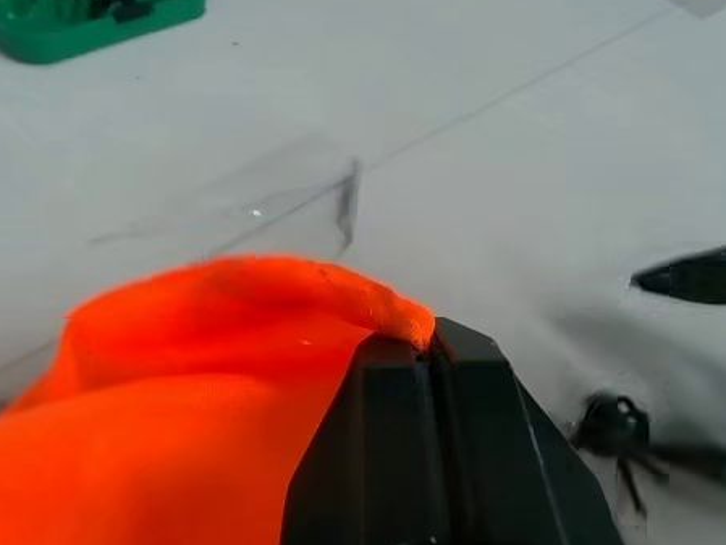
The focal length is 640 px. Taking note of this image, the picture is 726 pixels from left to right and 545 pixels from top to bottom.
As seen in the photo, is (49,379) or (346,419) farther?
(49,379)

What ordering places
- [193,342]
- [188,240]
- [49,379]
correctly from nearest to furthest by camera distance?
[193,342] < [49,379] < [188,240]

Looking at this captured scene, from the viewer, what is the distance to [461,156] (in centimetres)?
29.9

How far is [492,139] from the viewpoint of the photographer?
0.314 meters

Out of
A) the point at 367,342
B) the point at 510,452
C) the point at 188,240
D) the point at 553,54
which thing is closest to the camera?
the point at 510,452

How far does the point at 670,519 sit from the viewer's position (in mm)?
193

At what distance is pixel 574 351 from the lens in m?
0.232

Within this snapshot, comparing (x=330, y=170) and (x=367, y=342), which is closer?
(x=367, y=342)

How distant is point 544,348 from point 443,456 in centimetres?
17.4

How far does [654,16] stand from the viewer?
478mm

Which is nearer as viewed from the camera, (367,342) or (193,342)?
(367,342)

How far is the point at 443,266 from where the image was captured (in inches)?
9.76

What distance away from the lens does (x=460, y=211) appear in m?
0.273

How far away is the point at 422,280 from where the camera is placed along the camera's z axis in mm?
241

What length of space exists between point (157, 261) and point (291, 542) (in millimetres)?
173

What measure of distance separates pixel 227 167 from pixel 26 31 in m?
0.107

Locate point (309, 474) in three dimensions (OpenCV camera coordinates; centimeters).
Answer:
(-0.6, 2.1, 6.6)

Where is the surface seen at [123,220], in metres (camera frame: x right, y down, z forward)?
(-0.085, -0.019, 0.227)

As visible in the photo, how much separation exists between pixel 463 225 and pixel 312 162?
0.069 m

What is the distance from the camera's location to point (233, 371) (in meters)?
0.118

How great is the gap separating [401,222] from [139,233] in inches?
3.96

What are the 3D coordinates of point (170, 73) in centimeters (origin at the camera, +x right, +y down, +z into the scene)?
(-8.8, -9.1, 29.2)

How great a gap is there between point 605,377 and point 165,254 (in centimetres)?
16.1
